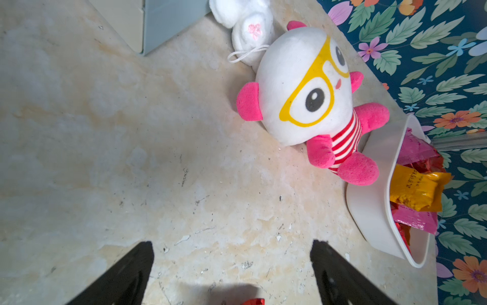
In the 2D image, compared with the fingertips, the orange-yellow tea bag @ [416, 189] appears higher.
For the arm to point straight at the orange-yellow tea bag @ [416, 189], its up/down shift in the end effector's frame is 6.1 cm down.
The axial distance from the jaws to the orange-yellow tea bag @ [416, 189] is 12.6 cm.
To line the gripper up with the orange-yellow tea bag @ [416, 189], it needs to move 25.2 cm to the right.
